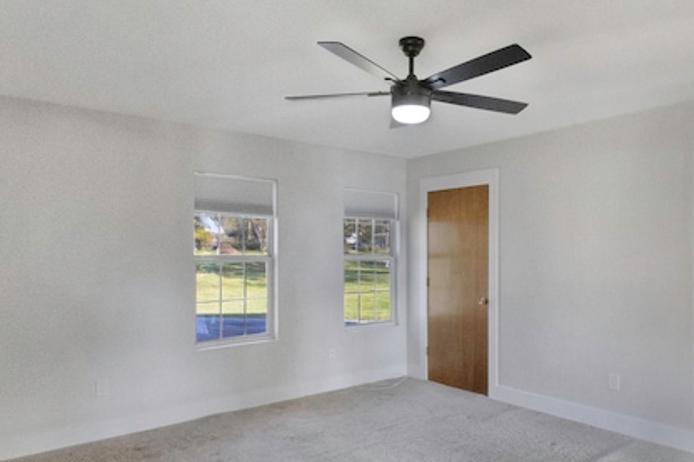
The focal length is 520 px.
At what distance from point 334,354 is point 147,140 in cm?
259

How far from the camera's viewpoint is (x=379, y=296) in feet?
18.5

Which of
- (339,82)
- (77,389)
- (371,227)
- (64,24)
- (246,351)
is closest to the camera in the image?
(64,24)

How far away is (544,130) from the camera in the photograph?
4.42 m

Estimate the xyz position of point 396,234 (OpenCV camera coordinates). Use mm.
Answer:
(546, 39, 5748)

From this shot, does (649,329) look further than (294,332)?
No

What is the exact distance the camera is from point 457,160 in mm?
5198

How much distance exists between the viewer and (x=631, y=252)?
3.86m

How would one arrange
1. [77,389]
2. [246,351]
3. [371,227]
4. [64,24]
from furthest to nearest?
[371,227]
[246,351]
[77,389]
[64,24]

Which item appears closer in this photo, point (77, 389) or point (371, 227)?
point (77, 389)

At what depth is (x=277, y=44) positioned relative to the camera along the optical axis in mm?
2658

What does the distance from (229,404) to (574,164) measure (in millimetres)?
3506

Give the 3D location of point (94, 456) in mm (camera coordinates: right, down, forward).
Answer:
(-1674, 1497, 3539)

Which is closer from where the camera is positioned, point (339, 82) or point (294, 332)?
point (339, 82)

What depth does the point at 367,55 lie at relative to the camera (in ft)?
9.16

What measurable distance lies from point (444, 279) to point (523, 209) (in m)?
1.14

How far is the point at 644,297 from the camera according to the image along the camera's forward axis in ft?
12.4

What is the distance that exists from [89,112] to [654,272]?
4.28 meters

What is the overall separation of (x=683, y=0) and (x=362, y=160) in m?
3.51

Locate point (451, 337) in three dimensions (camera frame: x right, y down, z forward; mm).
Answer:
(1054, 1077, 5232)

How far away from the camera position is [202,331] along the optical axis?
4462 mm

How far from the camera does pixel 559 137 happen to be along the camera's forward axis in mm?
4333

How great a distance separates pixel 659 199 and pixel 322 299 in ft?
9.79
